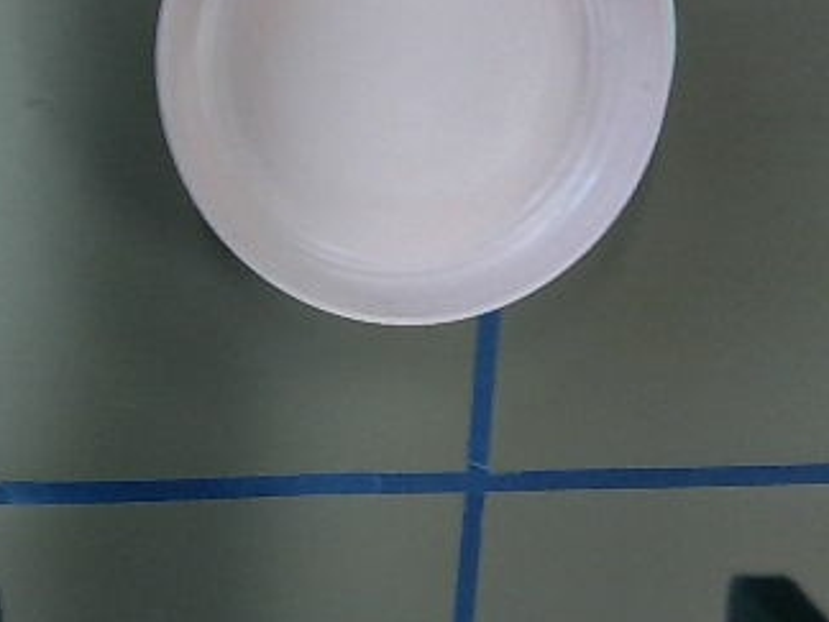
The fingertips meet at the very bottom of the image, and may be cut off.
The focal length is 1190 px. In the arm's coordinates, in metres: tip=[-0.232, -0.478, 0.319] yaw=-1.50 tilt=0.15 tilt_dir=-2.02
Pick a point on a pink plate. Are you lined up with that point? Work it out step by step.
Pink plate: at (415, 31)
Where the gripper would land: (200, 193)
Gap right in the image ≈ 0.090 m
Gap up in the image ≈ 0.056 m
Image right, in the arm's axes = (cos(yaw), sin(yaw)) = (cos(-1.50), sin(-1.50)) = (0.071, -0.997)
Image up, in the arm's axes = (-sin(yaw), cos(yaw)) = (0.997, 0.071)
Move = gap right × image right + gap up × image up = 0.090 × (0.071, -0.997) + 0.056 × (0.997, 0.071) = (0.062, -0.086) m
Target = tip + move = (-0.232, -0.478) + (0.062, -0.086) = (-0.170, -0.564) m
Length of the move = √(0.062² + (-0.086)²) = 0.106 m
Lined up (within 0.02 m)? 0.106 ≥ 0.02, so no
